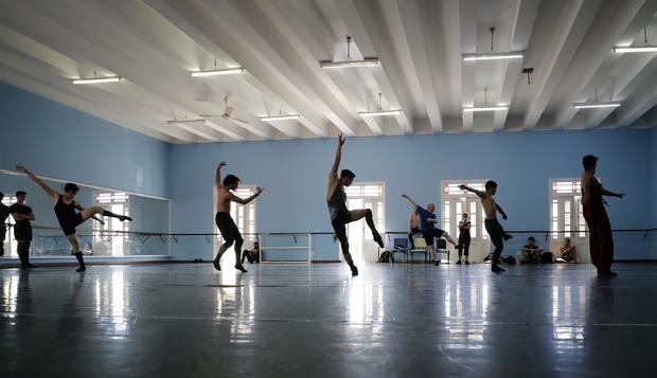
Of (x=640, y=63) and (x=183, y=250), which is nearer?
(x=640, y=63)

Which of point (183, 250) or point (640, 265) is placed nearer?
point (640, 265)

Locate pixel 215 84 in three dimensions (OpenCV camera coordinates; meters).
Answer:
(-2.88, -2.68, 14.86)

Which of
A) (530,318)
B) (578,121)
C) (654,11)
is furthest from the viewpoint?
(578,121)

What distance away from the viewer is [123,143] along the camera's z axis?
19.6m

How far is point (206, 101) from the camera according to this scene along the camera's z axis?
16.2 m

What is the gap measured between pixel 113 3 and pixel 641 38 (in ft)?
34.9

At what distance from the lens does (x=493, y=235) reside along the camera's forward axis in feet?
32.0

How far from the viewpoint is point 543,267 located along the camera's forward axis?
12594 mm

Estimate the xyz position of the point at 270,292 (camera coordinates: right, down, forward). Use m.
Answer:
(-0.45, 0.82, 4.57)

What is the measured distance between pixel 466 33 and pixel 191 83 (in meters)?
7.25

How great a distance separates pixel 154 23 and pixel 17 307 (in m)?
8.67

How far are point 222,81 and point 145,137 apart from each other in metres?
7.63

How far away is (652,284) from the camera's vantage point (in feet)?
18.5

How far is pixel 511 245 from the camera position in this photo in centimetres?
1998

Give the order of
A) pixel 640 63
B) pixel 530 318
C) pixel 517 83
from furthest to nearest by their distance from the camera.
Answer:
pixel 517 83, pixel 640 63, pixel 530 318

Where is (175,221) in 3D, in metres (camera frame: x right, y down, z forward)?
(-5.98, 1.28, 22.70)

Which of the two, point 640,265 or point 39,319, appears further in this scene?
point 640,265

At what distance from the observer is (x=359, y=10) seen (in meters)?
9.83

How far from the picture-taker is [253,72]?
42.8 ft

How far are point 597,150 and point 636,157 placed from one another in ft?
4.13

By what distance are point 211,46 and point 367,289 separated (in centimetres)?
793

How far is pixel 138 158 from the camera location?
20672mm
